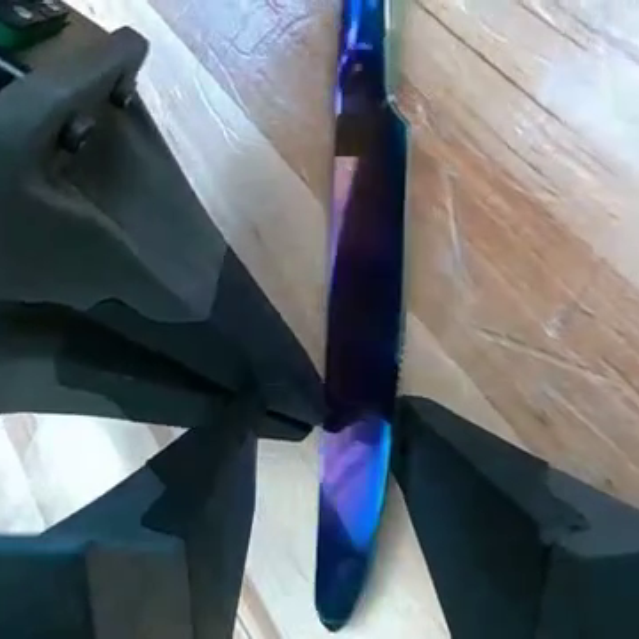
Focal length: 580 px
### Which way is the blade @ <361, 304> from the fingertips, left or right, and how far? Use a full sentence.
The lateral shift required before the jaws line up with the blade @ <361, 304> is 0.2 centimetres to the right.

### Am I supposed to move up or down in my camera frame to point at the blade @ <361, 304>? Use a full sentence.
In the camera picture, the vertical way to aim at the blade @ <361, 304> is up.

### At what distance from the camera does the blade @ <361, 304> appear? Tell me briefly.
The blade @ <361, 304> sits 9.0 centimetres from the camera.

